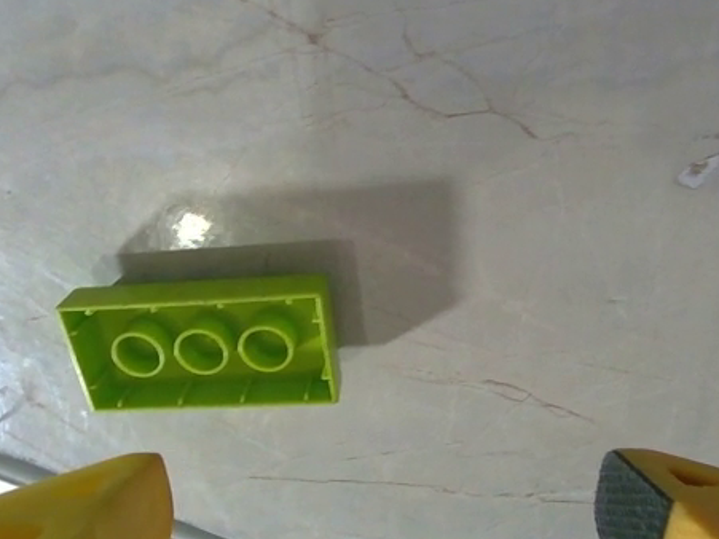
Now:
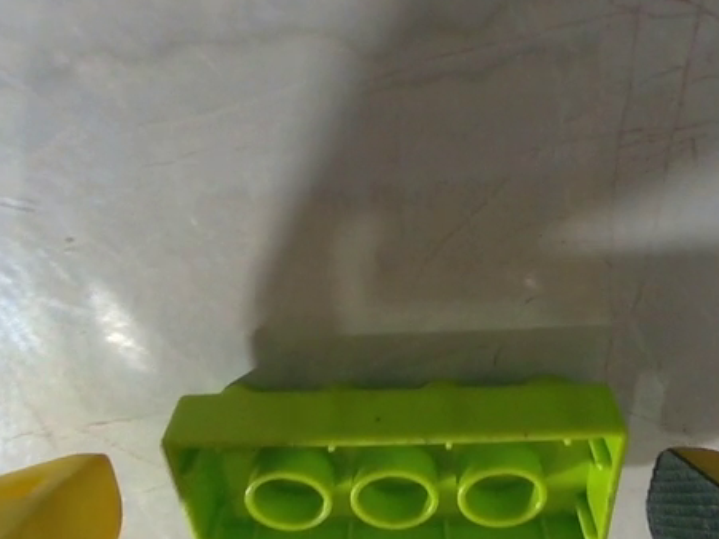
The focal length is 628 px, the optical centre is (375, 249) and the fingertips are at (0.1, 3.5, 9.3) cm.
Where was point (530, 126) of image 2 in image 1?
[252, 115]
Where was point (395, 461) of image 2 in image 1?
[198, 323]
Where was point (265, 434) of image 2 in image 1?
[115, 302]
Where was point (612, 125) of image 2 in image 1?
[297, 113]
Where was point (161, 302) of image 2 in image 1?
[63, 229]
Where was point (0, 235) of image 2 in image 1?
out of view
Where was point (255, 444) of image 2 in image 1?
[109, 308]
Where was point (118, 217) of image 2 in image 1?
[35, 177]
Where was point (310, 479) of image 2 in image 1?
[148, 336]
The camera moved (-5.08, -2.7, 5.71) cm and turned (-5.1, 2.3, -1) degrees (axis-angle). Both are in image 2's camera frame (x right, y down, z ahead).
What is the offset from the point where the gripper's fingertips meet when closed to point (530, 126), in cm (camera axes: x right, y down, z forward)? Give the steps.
Match in image 1: (252, 115)
Lens distortion: small
With the camera's turn undone = (252, 115) rotated by (5.1, -2.3, 1) degrees = (225, 51)
Disparity in x = 225 - 530 = -305 px
Pixels from centre = 225 - 375 = -150 px
Depth = (focal length · move right - pixels from centre · move ahead) / disparity = (628 · (-5.08) - (-150) · 5.71) / (-305) = (-3190.24 - (-856.5)) / (-305) = -2333.74 / (-305) = 7.7 cm
Right of the camera = (x - centre x) · depth / focal length = (530 - 375) · 7.7 / 628 = 1.9 cm
Down from the camera = (y - centre y) · depth / focal length = (126 - 249) · 7.7 / 628 = -1.5 cm
Offset = (right, down, depth) - fingertips = (1.9, -1.5, 7.7) - (0.1, 3.5, 9.3) = (1.8, -5.0, -1.6) cm
Is that point where the fingertips would close? no
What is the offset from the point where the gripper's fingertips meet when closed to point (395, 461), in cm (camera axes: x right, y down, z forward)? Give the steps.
Match in image 1: (198, 323)
Lens distortion: small
With the camera's turn undone = (198, 323) rotated by (5.1, -2.3, 1) degrees = (171, 264)
Disparity in x = 171 - 395 = -224 px
Pixels from centre = 171 - 375 = -204 px
Depth = (focal length · move right - pixels from centre · move ahead) / disparity = (628 · (-5.08) - (-204) · 5.71) / (-224) = (-3190.24 - (-1164.84)) / (-224) = -2025.4 / (-224) = 9.0 cm
Right of the camera = (x - centre x) · depth / focal length = (395 - 375) · 9.0 / 628 = 0.3 cm
Down from the camera = (y - centre y) · depth / focal length = (461 - 249) · 9.0 / 628 = 3.0 cm
Offset = (right, down, depth) - fingertips = (0.3, 3.0, 9.0) - (0.1, 3.5, 9.3) = (0.2, -0.5, -0.3) cm
Is that point where the fingertips would close? yes
